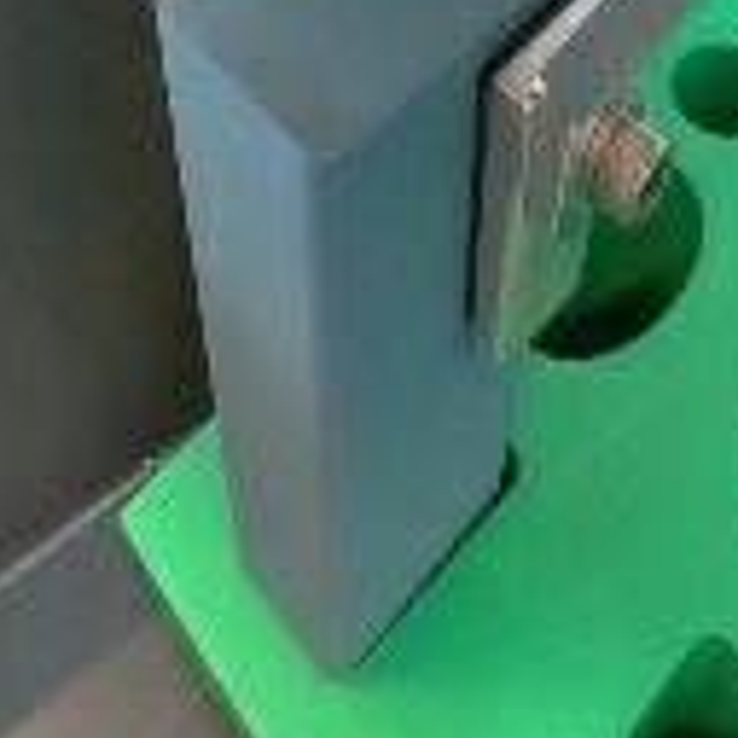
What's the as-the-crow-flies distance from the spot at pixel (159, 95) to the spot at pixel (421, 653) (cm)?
11.9
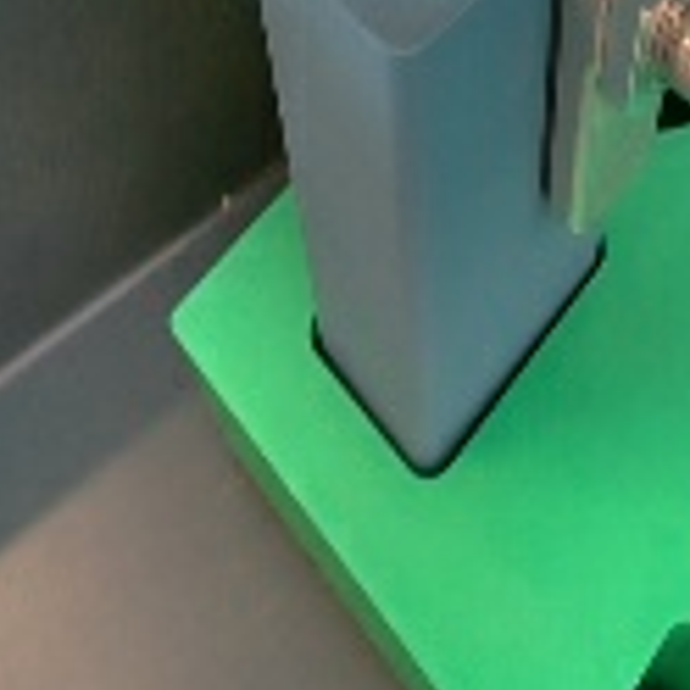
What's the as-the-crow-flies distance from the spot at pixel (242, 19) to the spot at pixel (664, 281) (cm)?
11.6
